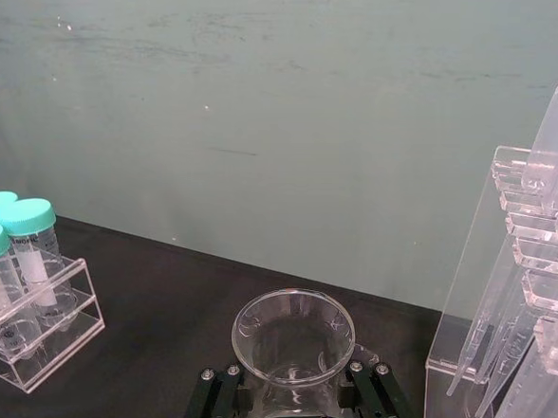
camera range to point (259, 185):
81.2 cm.
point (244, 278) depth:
39.2 cm.
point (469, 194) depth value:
66.2 cm.
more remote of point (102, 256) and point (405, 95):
Point (405, 95).
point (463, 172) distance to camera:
64.6 cm.
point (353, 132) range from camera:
68.0 cm.
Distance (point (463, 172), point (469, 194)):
4.4 cm.
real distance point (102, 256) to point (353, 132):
46.5 cm.
